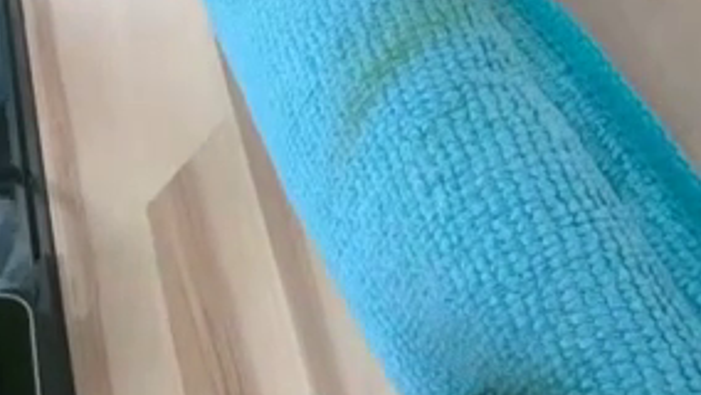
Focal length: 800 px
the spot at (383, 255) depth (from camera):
4.8 inches
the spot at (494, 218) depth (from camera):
4.3 inches
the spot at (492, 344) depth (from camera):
4.1 inches
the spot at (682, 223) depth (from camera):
4.4 inches
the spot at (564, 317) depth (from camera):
3.9 inches
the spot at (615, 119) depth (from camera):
4.9 inches
